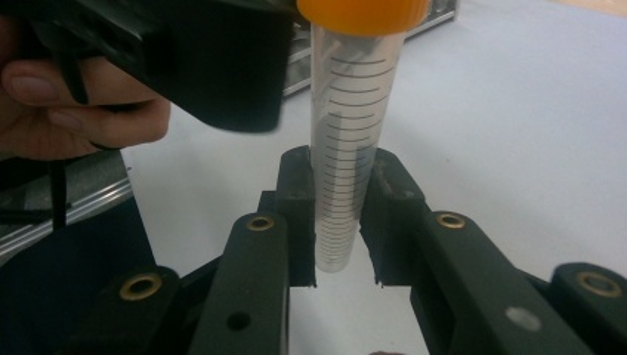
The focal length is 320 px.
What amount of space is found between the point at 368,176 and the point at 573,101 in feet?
0.89

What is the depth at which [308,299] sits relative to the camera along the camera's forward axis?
18.5cm

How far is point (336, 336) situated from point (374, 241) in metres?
0.11

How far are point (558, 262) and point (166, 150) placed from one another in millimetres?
302

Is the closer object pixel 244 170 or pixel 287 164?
pixel 287 164

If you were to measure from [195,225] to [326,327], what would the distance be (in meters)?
0.12

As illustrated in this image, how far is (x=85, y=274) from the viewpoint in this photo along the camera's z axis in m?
0.26

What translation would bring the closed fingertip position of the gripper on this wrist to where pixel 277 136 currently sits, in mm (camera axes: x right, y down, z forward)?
(-40, -42, 170)

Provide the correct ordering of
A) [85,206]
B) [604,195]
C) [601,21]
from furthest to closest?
[85,206] > [601,21] > [604,195]

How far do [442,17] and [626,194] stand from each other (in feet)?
0.84

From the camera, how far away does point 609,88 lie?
0.871ft

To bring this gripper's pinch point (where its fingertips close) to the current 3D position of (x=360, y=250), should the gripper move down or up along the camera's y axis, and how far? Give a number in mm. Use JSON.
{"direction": "down", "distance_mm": 39}

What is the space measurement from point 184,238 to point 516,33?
1.261ft

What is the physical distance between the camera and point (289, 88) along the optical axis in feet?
1.01

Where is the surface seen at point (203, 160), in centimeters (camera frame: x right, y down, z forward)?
(-9.4, -1.4, 27.5)

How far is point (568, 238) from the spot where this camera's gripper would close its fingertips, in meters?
0.16

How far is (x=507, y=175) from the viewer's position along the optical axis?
222 mm

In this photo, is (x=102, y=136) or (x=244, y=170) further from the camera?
(x=244, y=170)

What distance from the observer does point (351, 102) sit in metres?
0.07

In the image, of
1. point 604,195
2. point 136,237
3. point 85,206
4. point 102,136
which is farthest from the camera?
point 85,206

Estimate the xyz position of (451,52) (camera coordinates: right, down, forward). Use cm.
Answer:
(14.4, -13.0, 33.2)

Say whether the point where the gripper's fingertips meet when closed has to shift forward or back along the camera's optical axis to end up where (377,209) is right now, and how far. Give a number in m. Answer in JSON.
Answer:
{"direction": "back", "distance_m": 0.030}

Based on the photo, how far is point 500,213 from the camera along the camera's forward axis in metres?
0.20

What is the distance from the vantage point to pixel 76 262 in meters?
0.27

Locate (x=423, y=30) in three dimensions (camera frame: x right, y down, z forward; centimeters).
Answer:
(12.7, -16.9, 36.8)

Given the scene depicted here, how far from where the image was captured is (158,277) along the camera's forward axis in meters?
0.06

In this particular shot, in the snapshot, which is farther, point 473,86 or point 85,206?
point 85,206
